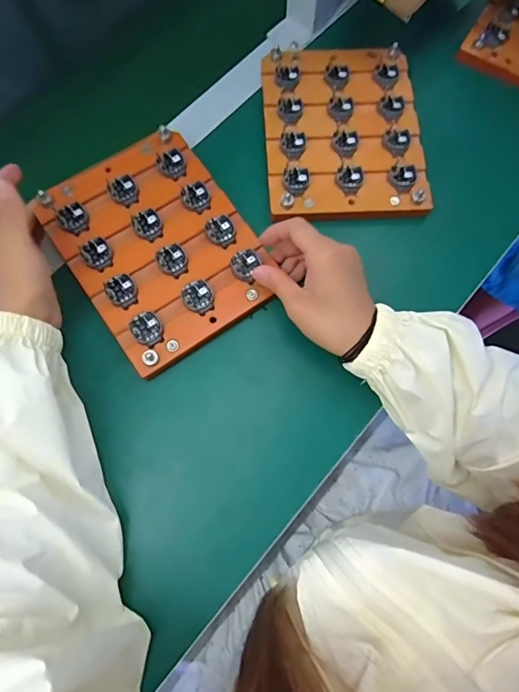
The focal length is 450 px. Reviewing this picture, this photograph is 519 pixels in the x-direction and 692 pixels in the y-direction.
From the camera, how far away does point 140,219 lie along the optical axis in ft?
1.287

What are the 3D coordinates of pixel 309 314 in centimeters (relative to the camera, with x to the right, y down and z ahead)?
(3.9, -2.4, 34.5)

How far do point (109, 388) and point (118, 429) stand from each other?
0.034m

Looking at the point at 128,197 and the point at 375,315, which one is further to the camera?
the point at 128,197

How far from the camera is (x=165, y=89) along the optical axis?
2.498ft

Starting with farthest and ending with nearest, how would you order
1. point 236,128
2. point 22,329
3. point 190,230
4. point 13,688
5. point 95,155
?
1. point 95,155
2. point 236,128
3. point 190,230
4. point 22,329
5. point 13,688

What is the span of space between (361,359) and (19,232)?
10.56 inches

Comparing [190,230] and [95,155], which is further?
[95,155]

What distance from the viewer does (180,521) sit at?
1.178 feet

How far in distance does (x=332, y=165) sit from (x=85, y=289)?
0.829 ft

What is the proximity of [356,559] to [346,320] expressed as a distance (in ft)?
0.525

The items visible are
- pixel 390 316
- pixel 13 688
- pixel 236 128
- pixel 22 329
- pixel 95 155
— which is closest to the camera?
pixel 13 688

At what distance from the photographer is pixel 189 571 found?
1.142ft

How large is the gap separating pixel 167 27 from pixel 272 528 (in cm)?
78.0

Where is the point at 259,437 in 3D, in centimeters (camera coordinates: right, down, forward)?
(0.0, 7.8, 38.2)

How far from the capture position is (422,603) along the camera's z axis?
243mm

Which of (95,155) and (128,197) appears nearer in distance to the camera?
(128,197)

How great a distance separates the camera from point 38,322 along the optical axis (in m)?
0.326

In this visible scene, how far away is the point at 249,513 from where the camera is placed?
0.370 meters

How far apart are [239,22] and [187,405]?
643 mm

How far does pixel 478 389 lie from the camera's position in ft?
1.094

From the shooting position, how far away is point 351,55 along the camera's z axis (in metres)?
0.454

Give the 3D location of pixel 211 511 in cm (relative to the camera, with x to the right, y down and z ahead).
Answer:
(-3.9, 13.5, 36.7)
